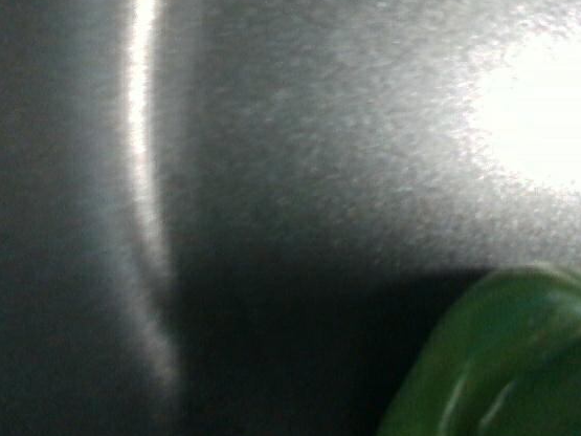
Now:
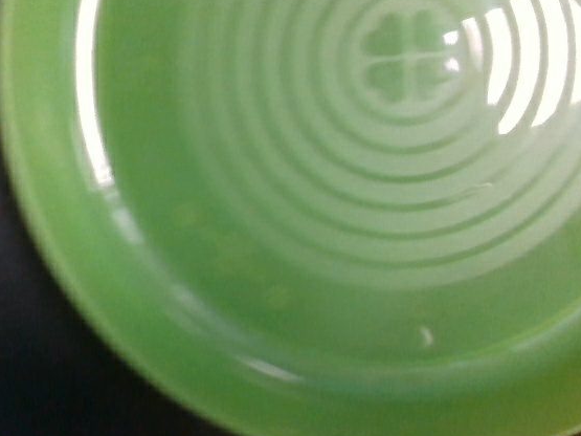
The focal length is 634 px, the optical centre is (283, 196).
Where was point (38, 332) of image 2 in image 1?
out of view
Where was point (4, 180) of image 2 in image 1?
out of view
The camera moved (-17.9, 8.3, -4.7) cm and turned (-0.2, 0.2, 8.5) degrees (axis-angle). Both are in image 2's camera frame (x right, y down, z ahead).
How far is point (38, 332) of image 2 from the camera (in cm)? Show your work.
Same point in image 1: out of view, so can't triangulate
Depth by eye ≈ 16.2 cm
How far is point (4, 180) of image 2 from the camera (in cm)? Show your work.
Same point in image 1: out of view, so can't triangulate
Depth by eye ≈ 16.2 cm
